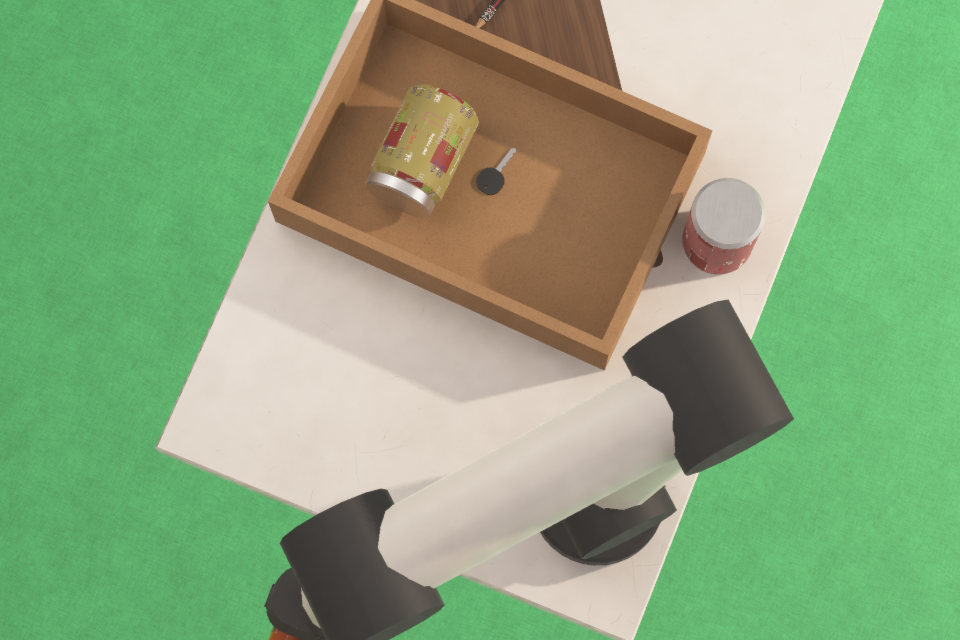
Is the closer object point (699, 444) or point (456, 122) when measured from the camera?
point (699, 444)

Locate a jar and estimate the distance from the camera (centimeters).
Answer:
(421, 150), 210.7 centimeters

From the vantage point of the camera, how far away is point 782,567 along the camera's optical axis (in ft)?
9.617

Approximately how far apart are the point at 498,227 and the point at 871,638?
1059 millimetres

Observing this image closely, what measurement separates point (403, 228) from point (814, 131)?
448 millimetres

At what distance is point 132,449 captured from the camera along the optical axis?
2.977m

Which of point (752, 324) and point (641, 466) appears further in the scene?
point (752, 324)

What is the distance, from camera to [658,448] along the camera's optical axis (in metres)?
1.713

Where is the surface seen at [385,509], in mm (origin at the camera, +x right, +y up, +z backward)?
(-81, -162, -1768)

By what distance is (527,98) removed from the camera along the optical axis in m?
2.203

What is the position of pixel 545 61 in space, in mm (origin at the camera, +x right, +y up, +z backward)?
(68, 267, -2136)

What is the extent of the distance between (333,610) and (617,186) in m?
0.644

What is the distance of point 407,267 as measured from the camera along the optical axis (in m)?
2.100

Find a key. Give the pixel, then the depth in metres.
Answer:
(493, 176), 2.180 metres

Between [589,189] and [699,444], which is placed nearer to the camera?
[699,444]

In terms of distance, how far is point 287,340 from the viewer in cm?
214.8

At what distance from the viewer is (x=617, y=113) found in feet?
7.093

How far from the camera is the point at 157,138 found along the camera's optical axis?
3.084 m

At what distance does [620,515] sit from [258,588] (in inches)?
43.44
